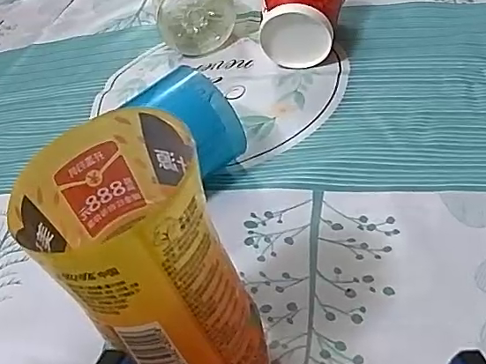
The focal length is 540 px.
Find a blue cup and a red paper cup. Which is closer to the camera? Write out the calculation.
Blue cup: at (189, 95), depth ~ 29.1 cm
Red paper cup: at (296, 24), depth ~ 36.3 cm
Comparison: 29.1 < 36.3
Answer: blue cup
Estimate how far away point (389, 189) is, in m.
0.30
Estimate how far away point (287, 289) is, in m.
0.27
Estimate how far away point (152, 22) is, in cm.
49.4
